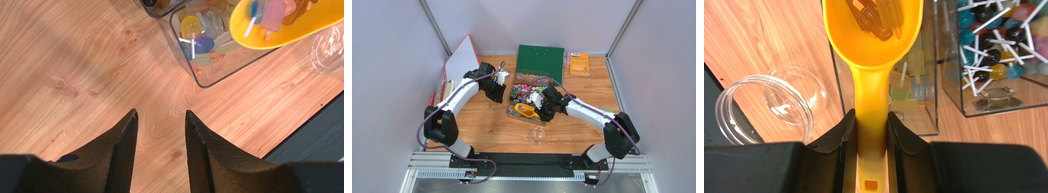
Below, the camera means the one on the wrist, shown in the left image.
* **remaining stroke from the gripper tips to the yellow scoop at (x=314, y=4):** 10.8 cm
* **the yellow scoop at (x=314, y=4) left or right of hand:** right
